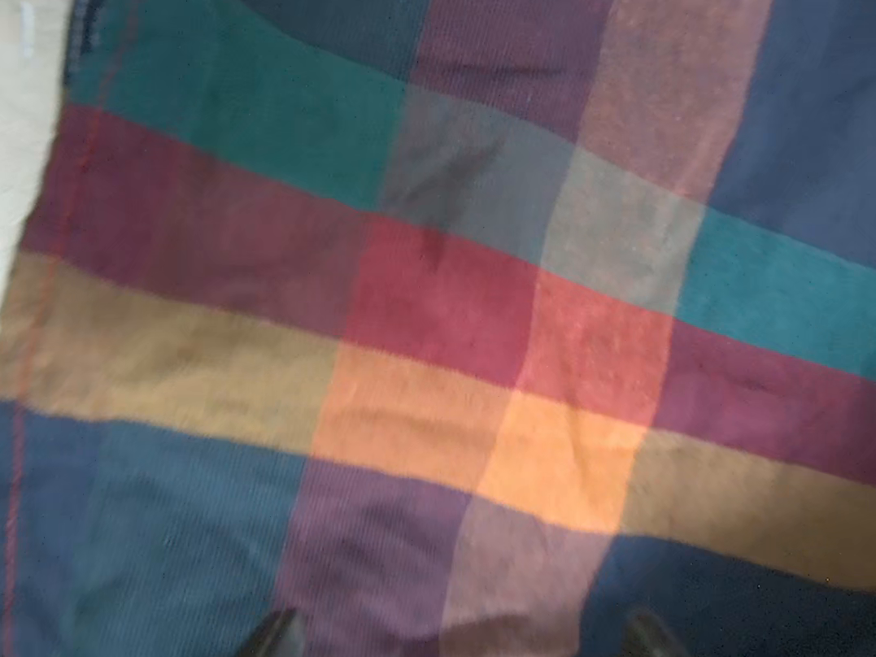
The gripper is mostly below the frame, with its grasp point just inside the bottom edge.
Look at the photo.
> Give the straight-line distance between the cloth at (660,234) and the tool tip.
5 in
